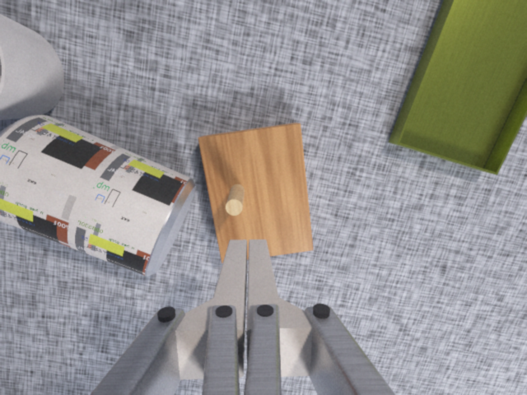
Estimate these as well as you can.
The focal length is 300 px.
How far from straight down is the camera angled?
About 15°.

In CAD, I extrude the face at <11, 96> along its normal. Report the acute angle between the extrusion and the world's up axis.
About 87°.

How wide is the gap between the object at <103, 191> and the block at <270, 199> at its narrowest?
About 0.3 in.

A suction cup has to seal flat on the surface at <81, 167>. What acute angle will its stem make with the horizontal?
About 46°.

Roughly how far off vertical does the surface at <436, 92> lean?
About 90°.

